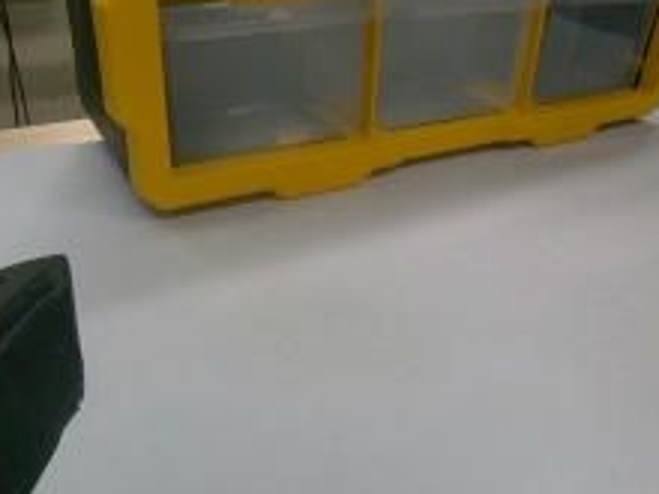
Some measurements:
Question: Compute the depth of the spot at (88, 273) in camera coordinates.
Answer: About 291 millimeters

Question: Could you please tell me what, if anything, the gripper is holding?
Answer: Nothing that can be seen

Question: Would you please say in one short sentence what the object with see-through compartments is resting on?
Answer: It is resting on a pale, flat tabletop.

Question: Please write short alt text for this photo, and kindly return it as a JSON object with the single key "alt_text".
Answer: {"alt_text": "A yellow-framed organizer with clear drawers on a pale tabletop, with a dark gripper finger at the left edge."}

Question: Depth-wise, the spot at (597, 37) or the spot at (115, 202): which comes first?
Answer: The spot at (115, 202)

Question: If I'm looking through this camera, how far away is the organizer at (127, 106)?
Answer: About 293 millimeters

